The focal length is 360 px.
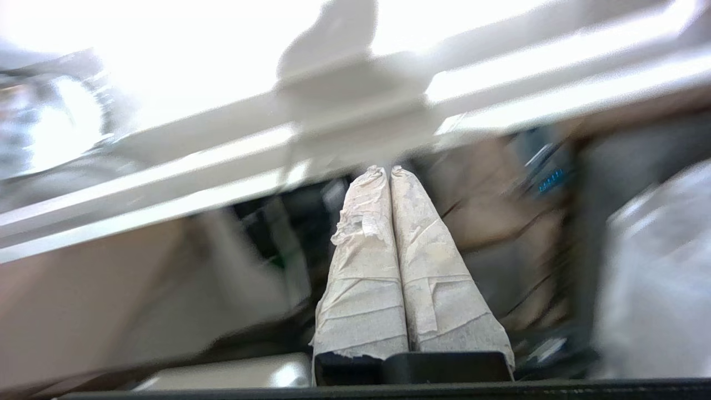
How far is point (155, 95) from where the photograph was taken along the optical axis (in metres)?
0.490

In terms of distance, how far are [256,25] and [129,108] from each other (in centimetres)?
23.0

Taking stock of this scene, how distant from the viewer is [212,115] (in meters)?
0.505

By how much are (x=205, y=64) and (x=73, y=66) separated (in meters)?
0.176

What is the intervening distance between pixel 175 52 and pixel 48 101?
7.53 inches

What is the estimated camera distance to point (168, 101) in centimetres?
49.6

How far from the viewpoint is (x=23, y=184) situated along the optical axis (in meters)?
0.533

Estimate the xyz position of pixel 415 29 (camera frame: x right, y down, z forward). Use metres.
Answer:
(0.067, -0.203, 0.419)

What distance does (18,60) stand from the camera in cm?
46.6

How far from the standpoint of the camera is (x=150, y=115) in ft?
1.676

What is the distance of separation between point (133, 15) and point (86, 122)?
6.92 inches

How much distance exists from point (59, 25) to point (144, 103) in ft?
0.398

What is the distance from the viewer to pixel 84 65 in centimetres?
46.4

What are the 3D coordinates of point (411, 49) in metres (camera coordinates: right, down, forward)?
(0.064, -0.184, 0.428)

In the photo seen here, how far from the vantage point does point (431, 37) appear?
42.0 centimetres

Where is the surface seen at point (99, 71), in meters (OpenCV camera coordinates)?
(-0.345, -0.174, 0.469)

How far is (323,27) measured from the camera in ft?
1.406

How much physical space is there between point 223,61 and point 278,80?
0.072 meters
